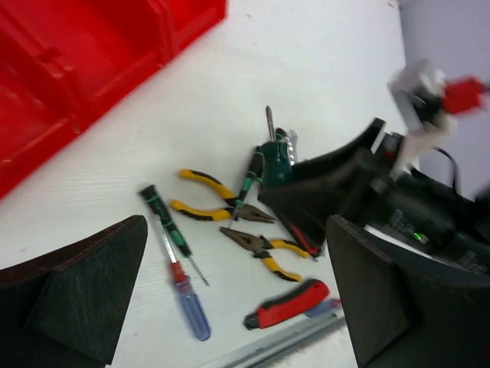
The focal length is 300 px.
Operator: To place the green-handled screwdriver at 148,193 at the red tray at 53,54, which direction across the image would it travel, left or right?
Robot: Left.
Operator: From what you can see on screen, is the red tray at 53,54 up or down from the green-handled screwdriver at 148,193?
Robot: Up.
